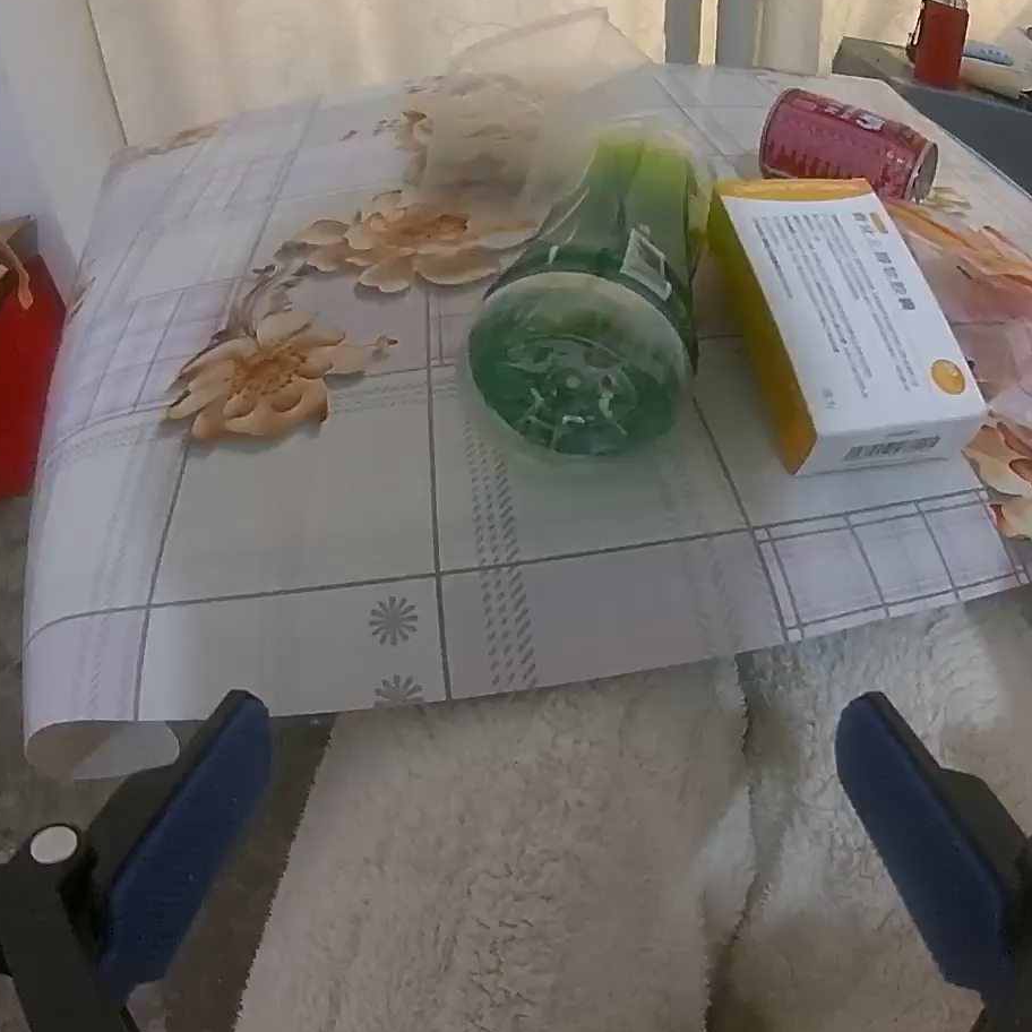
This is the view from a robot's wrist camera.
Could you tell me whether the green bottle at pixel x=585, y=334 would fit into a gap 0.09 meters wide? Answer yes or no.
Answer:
Yes.
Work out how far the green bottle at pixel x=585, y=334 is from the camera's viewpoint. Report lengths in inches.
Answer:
7.1 inches.
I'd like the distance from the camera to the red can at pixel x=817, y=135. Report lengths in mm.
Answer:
311 millimeters.
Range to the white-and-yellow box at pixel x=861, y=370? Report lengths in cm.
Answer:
20.0 centimeters.
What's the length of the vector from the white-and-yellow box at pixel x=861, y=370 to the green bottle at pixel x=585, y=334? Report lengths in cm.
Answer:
9.1 centimeters.
